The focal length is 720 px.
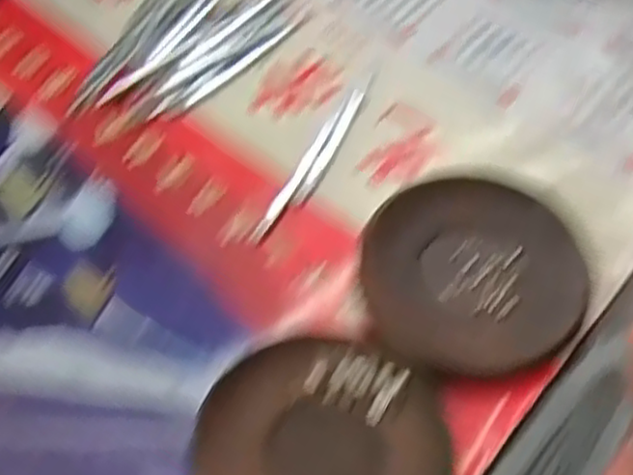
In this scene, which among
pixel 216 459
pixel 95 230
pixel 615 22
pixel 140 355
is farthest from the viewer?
pixel 615 22

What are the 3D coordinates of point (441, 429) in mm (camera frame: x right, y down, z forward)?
(58, 89, 335)

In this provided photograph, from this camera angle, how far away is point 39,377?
36.8cm

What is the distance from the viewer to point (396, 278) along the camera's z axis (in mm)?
371

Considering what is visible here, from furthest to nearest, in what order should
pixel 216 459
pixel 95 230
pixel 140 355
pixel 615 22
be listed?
1. pixel 615 22
2. pixel 95 230
3. pixel 140 355
4. pixel 216 459

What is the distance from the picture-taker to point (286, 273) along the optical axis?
15.31 inches

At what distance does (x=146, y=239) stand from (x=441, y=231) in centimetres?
16.3

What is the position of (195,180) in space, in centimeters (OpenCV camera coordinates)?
(-7.1, -3.4, 42.4)

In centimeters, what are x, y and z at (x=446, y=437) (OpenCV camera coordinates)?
(6.0, 9.3, 33.3)

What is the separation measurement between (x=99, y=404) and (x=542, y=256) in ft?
0.776

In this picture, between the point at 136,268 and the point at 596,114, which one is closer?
the point at 136,268

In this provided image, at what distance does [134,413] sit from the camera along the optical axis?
35.5 cm

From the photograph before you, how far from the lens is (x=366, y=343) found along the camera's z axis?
35.3cm

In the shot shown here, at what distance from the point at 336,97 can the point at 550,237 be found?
15.5 cm

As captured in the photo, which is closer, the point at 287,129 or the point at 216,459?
the point at 216,459

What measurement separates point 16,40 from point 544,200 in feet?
1.172

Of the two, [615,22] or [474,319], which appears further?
[615,22]

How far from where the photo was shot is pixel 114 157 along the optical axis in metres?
0.433

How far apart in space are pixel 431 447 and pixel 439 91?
0.716 ft

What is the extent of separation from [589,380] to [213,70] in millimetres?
288

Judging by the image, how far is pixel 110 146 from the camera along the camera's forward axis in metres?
0.438

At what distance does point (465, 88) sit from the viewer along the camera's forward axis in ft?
1.455

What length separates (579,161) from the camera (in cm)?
42.2
